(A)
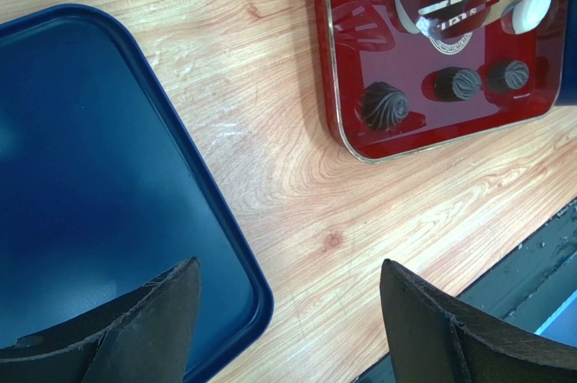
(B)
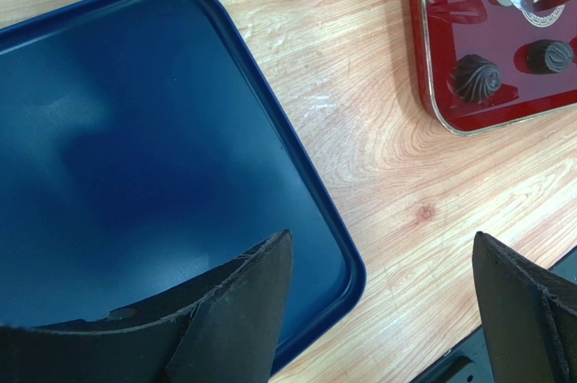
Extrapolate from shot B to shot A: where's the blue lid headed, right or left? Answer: Left.
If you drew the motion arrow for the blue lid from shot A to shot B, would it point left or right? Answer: Right.
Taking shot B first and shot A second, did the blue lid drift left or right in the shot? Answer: Left.
